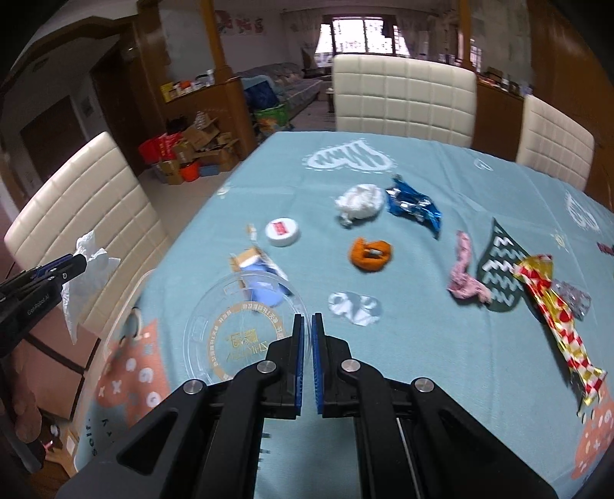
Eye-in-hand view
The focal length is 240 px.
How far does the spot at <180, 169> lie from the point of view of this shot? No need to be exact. 2.03 metres.
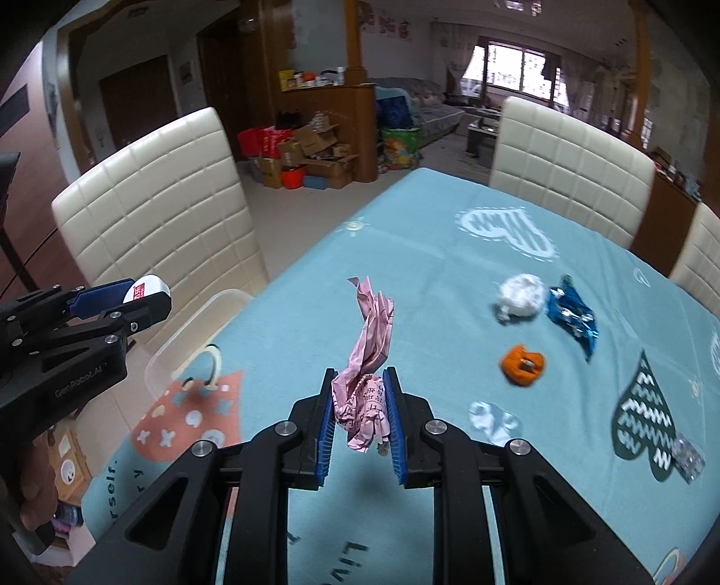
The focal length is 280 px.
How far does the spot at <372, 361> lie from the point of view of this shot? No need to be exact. 0.11 metres.
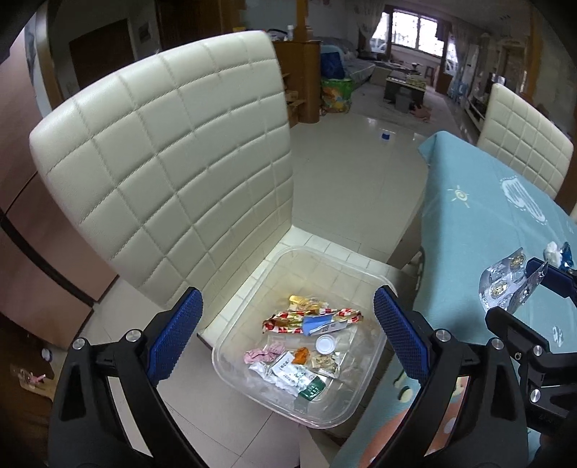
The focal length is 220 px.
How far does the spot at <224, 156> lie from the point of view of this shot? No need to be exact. 0.32 metres.
